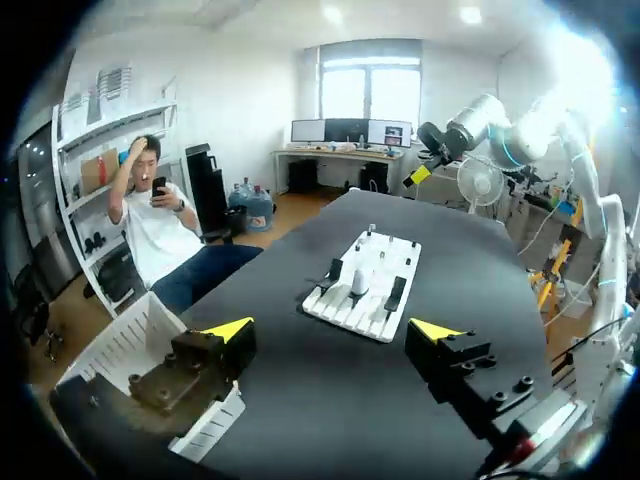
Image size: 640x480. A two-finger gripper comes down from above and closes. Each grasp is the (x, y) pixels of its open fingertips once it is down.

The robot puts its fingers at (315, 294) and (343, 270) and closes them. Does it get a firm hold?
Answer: Yes

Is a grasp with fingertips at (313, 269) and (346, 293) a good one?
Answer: No

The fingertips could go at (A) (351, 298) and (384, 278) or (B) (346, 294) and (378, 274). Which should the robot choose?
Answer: B

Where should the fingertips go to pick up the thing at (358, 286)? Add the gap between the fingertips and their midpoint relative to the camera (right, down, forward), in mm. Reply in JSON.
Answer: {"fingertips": [[349, 275], [373, 296]], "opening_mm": 63, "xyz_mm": [51, 67, 337]}

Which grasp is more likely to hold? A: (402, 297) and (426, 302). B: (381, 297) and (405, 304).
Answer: B

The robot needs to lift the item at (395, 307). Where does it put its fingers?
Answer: [[381, 299], [405, 306]]

